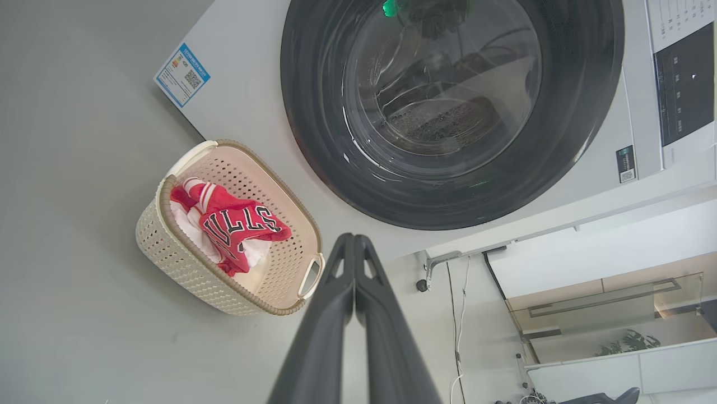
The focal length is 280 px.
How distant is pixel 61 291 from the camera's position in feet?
1.040

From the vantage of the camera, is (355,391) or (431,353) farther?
(431,353)

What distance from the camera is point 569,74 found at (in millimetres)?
342

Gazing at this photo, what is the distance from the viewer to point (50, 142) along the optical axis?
359mm

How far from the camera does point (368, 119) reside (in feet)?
1.615

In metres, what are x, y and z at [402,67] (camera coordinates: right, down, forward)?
(0.073, -0.216, 0.451)

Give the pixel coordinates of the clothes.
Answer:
[234,224]

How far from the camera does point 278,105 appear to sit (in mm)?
475

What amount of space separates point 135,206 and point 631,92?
71.4 centimetres

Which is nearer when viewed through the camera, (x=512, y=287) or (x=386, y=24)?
(x=386, y=24)

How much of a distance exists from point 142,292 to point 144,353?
8.1cm

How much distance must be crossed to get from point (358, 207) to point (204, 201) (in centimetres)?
25.0

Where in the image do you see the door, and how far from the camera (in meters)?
(314,141), 0.445 meters

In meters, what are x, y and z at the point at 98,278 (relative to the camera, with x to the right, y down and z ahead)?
(-0.343, 0.104, 0.353)

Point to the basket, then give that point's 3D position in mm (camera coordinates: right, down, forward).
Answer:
(185, 264), at (-222, 85, 353)

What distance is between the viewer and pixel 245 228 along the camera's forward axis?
398 millimetres

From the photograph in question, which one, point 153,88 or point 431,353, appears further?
point 431,353

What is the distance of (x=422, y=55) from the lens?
17.10 inches

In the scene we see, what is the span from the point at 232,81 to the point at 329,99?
18.2 cm

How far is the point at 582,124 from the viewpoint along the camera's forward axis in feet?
1.135
